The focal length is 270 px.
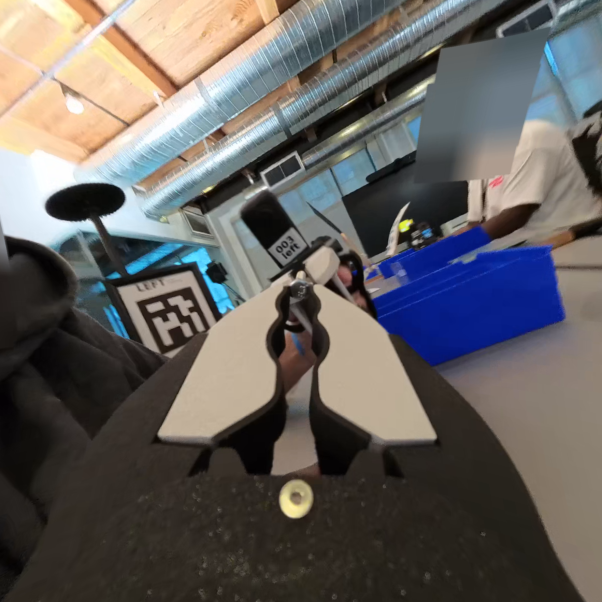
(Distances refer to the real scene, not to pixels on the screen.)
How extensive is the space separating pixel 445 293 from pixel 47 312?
19.21 inches

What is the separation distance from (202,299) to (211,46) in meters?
3.230

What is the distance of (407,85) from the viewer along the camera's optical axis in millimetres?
4438

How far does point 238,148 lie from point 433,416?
151.37 inches

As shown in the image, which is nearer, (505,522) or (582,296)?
(505,522)

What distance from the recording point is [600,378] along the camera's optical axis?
0.246m

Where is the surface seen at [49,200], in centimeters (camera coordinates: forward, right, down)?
(145.7, -131.8, -52.3)

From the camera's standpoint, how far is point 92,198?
62.25 inches

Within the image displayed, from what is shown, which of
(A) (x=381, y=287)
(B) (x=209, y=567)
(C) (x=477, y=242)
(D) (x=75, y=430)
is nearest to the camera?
(B) (x=209, y=567)

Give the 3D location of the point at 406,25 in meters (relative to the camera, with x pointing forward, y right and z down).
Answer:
(2.844, 1.058, -2.761)

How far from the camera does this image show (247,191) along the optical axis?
4.747 m

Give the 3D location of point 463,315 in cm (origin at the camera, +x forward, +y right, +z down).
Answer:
(38.3, 22.7, 2.1)

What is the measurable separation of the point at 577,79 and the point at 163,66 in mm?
5825

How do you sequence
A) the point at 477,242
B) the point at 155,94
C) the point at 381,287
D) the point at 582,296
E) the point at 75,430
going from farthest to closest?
the point at 155,94, the point at 381,287, the point at 477,242, the point at 582,296, the point at 75,430

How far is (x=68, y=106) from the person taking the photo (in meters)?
2.447

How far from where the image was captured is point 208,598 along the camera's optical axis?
38mm

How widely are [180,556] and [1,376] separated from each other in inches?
13.66

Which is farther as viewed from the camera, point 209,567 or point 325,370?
point 325,370

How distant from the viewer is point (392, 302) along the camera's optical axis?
590mm

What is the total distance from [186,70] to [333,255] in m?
3.743

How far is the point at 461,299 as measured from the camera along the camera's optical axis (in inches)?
14.88

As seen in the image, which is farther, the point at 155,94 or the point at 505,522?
the point at 155,94

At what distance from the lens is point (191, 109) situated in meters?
2.604
